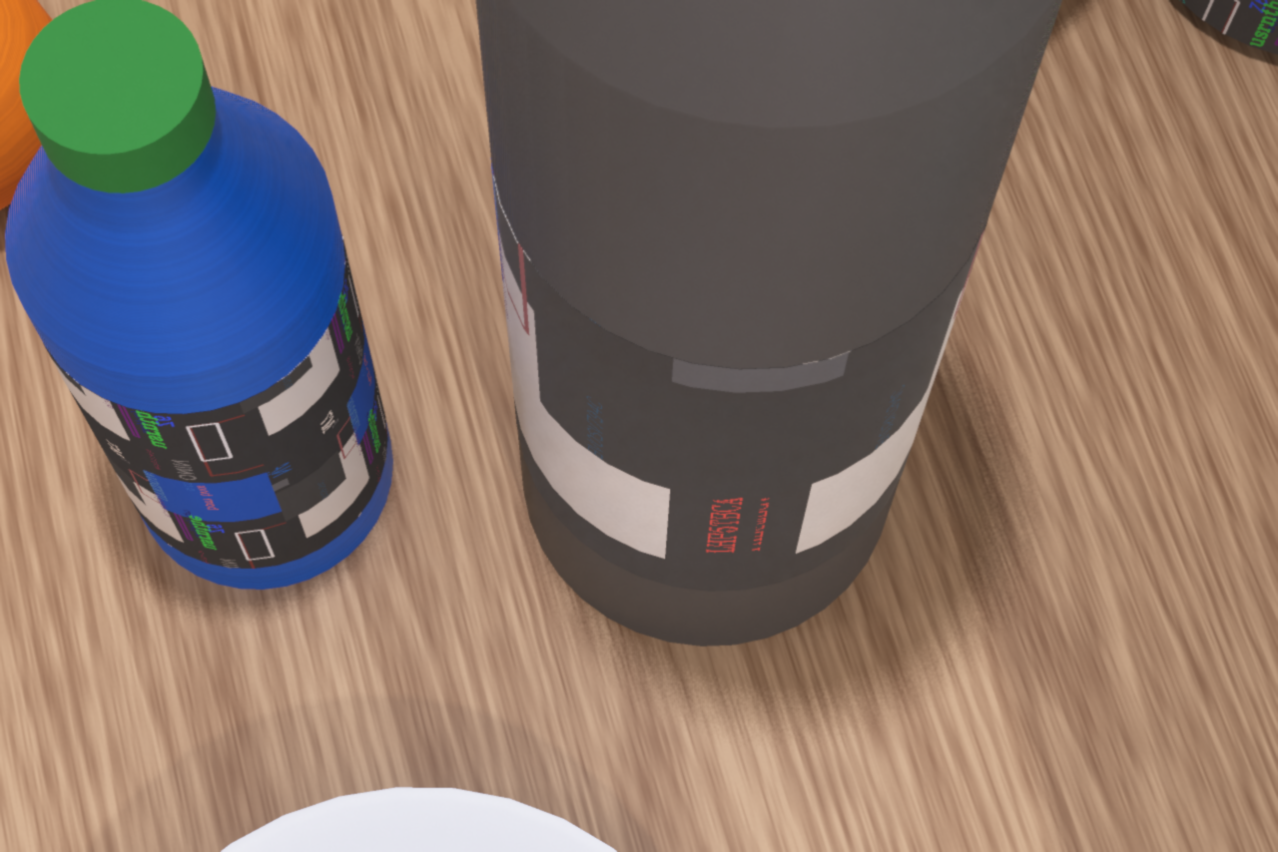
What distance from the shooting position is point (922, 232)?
331mm

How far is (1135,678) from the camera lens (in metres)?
0.50

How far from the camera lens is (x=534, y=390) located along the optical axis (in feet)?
1.38

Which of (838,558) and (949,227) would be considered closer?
(949,227)

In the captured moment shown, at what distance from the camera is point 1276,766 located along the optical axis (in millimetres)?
493

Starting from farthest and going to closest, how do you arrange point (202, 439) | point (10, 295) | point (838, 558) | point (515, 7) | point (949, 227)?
1. point (10, 295)
2. point (838, 558)
3. point (202, 439)
4. point (949, 227)
5. point (515, 7)

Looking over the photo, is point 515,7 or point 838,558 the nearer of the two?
point 515,7

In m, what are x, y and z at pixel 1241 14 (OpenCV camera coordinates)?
(0.153, -0.104, 0.552)

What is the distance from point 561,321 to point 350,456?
11.1 centimetres

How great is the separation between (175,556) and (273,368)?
0.11 metres

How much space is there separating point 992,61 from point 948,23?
0.44 inches

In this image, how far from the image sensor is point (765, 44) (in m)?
0.28

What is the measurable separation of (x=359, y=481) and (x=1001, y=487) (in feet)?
0.50

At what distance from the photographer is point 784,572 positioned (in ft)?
1.51

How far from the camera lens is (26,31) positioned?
1.665 feet

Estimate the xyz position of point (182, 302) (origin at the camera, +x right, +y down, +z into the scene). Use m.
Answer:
(-0.081, -0.022, 0.385)

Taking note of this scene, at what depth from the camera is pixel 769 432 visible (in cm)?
38.5

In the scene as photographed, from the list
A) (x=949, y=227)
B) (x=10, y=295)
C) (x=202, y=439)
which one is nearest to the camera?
(x=949, y=227)

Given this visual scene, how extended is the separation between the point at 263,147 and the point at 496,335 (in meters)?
0.15

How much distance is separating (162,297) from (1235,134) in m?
0.30

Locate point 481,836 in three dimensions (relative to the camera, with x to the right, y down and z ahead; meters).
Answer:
(-0.034, 0.089, 0.470)

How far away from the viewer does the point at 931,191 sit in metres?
0.32

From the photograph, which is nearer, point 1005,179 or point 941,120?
point 941,120
